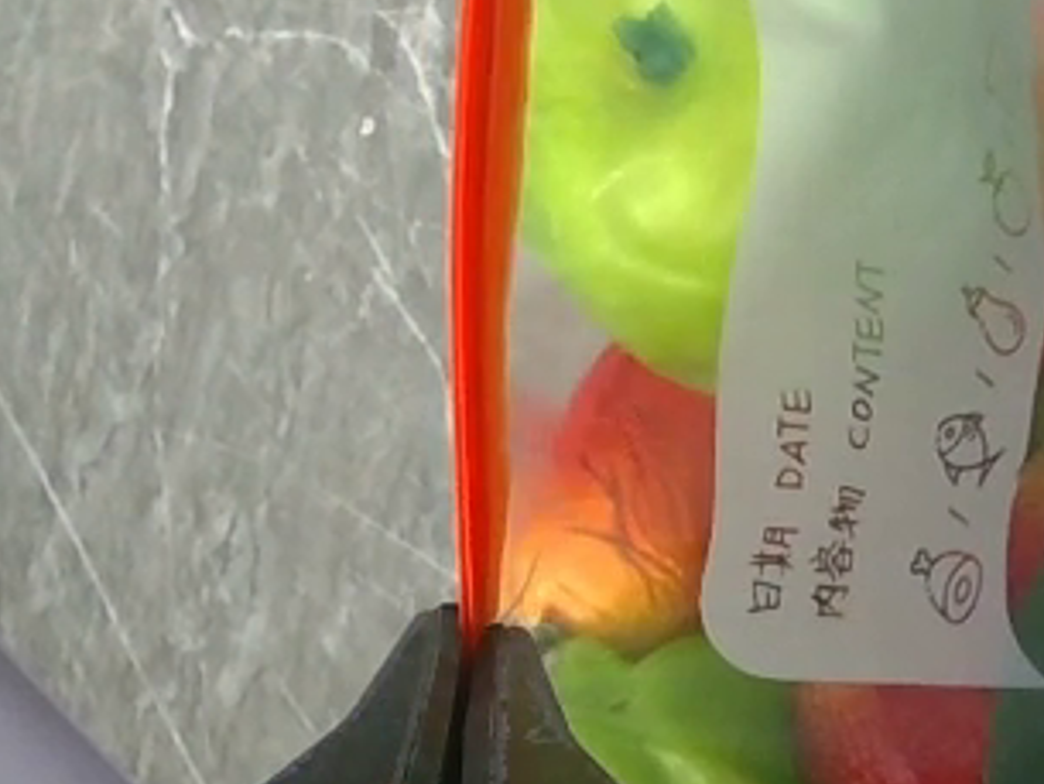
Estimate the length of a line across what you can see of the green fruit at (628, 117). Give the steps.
Actual size ≈ 2.8 cm
Opposite edges: (530, 111), (755, 126)
Size in the image = √((755 − 530)² + (126 − 111)²) = 225 px
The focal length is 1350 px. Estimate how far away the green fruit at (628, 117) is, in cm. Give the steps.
Depth = focal length × actual size / size in the image = 1350 × 2.8 / 225 = 16.8 cm
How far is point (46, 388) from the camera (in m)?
0.65
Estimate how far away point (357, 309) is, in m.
0.53
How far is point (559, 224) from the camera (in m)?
0.17
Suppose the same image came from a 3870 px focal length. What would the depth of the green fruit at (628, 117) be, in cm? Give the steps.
Depth = focal length × actual size / size in the image = 3870 × 2.8 / 225 = 48.2 cm
